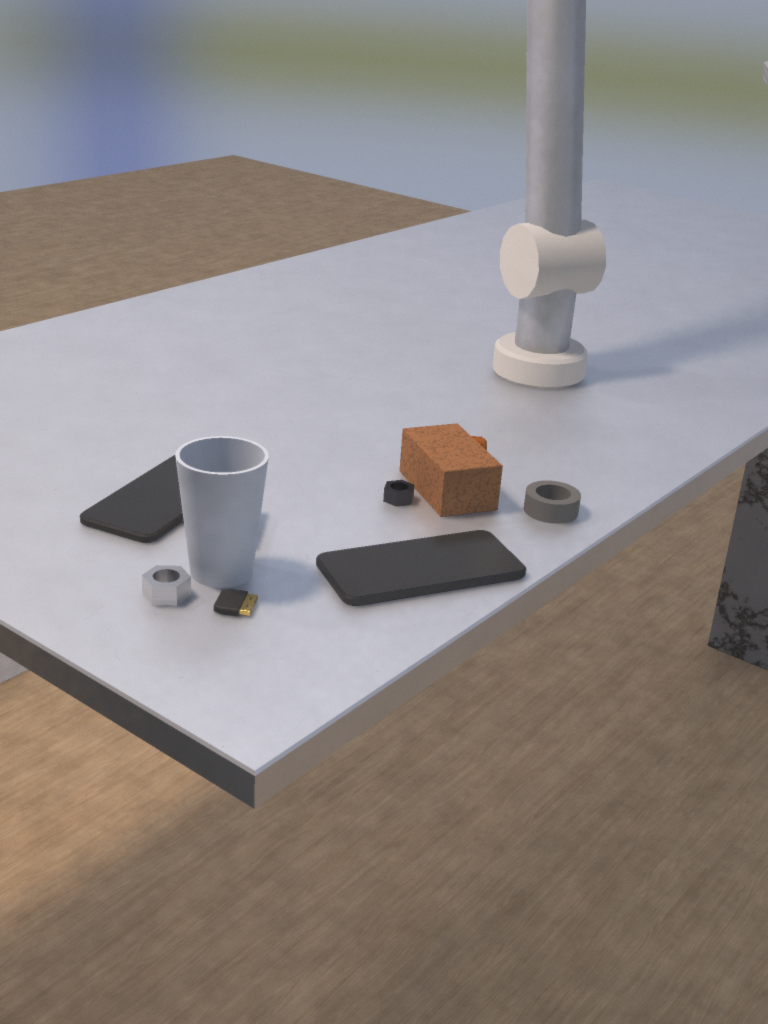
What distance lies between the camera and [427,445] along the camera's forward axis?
113.5cm

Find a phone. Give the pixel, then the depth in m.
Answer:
(140, 506), 1.072 m

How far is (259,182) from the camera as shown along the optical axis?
6517 millimetres

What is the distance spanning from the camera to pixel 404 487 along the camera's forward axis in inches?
44.72

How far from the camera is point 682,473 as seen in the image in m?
1.23

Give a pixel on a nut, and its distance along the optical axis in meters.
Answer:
(166, 585), 0.940 meters

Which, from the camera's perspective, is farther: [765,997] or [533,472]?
[765,997]

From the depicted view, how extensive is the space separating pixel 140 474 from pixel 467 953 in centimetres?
107.4

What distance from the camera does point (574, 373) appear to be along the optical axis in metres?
1.41

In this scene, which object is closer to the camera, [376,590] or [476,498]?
[376,590]

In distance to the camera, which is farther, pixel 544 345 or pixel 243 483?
pixel 544 345

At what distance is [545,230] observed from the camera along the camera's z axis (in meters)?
1.36

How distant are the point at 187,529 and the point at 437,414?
1.421ft

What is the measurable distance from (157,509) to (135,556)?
7.0cm

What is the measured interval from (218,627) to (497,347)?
0.63 meters

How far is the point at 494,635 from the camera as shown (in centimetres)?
98.2

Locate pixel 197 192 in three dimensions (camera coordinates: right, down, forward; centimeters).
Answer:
(-92.9, -159.1, 622.7)

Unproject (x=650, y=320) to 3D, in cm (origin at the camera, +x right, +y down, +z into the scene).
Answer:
(35.5, -25.5, 166.8)

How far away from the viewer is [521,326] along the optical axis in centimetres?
141.7
